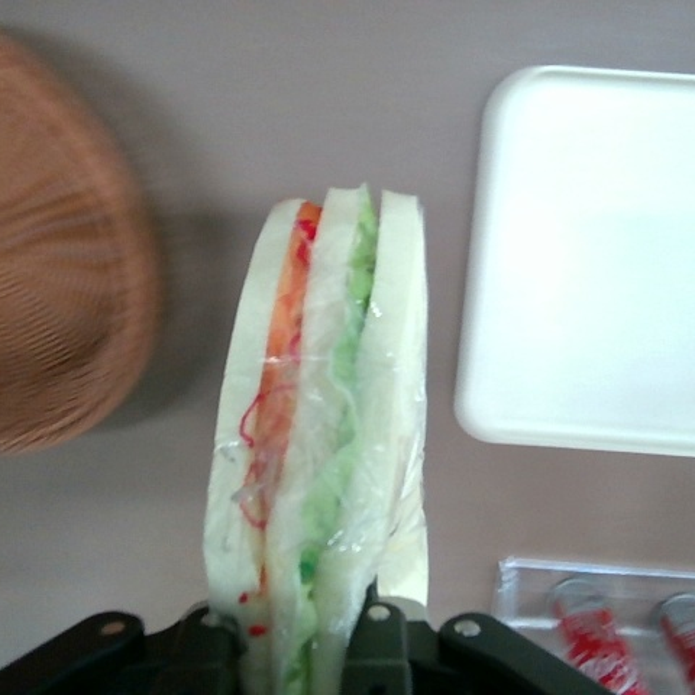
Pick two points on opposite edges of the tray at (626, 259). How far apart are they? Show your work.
Physical size ≈ 26.7 cm
Edge pixels: (654, 453), (678, 75)
Apparent size = √((678 - 654)² + (453 - 75)²) = 379 px
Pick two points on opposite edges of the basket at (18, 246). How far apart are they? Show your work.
Physical size ≈ 25.7 cm
Edge pixels: (47, 70), (47, 443)
Apparent size = 443 - 70 = 373 px
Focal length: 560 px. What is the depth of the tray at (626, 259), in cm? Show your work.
Depth = focal length × physical size / apparent size = 560 × 26.7 / 379 = 39.5 cm
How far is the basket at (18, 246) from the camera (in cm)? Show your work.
Depth = focal length × physical size / apparent size = 560 × 25.7 / 373 = 38.6 cm
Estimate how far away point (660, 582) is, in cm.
48.3
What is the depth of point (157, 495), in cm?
48.3
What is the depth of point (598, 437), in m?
0.435
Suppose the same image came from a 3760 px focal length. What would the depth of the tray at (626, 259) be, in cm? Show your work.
Depth = focal length × physical size / apparent size = 3760 × 26.7 / 379 = 264.9 cm
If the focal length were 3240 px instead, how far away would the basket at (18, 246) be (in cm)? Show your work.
Depth = focal length × physical size / apparent size = 3240 × 25.7 / 373 = 223.2 cm
